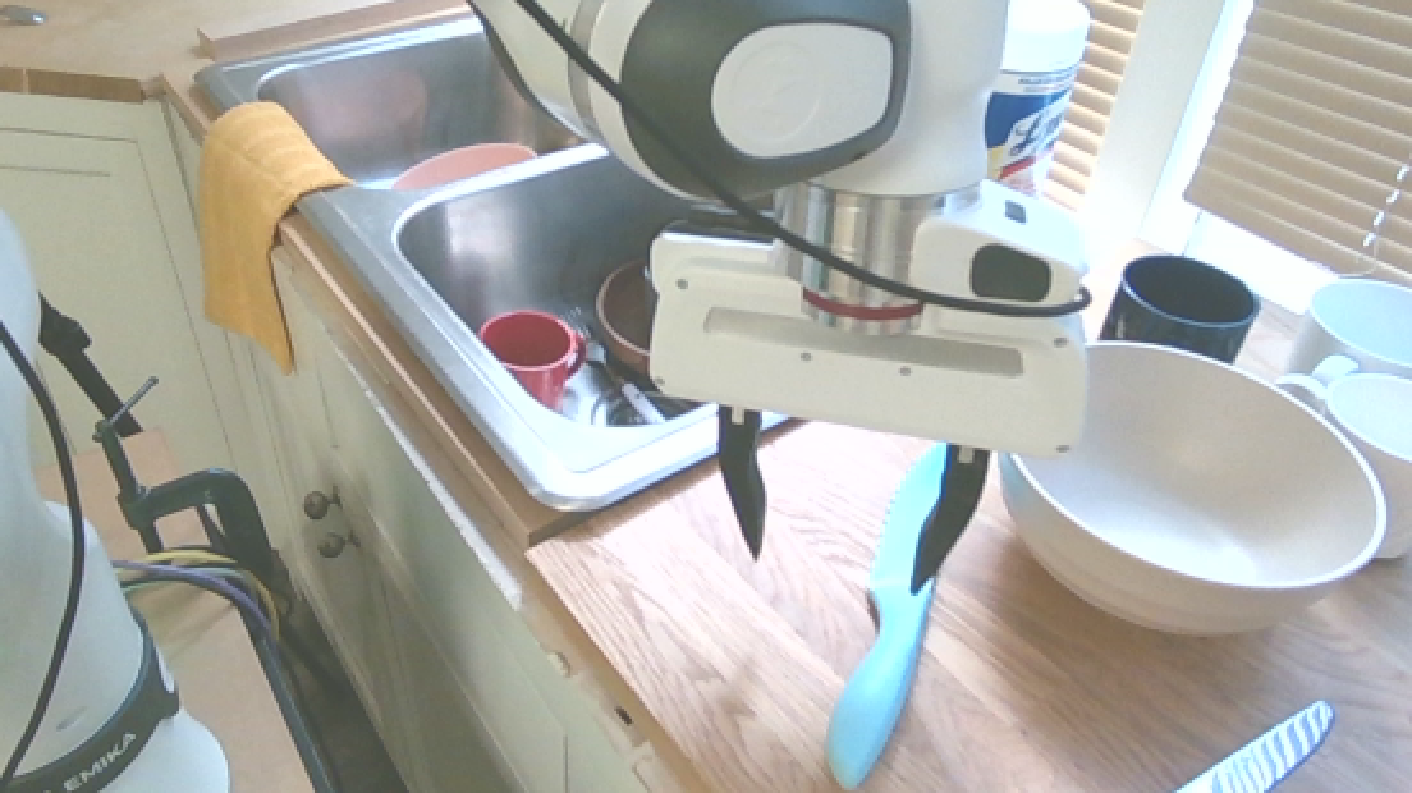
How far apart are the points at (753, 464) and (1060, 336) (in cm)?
16.1
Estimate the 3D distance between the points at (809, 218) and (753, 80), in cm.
9.7
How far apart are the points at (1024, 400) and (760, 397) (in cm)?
11.6
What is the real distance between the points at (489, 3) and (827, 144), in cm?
16.2
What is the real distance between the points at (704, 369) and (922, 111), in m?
0.164
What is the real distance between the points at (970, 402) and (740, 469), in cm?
12.1
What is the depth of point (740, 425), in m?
0.506
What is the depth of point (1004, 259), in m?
0.402
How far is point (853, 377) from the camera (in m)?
0.464
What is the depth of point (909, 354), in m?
0.451
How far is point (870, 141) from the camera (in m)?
0.367
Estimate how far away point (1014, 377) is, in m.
0.437
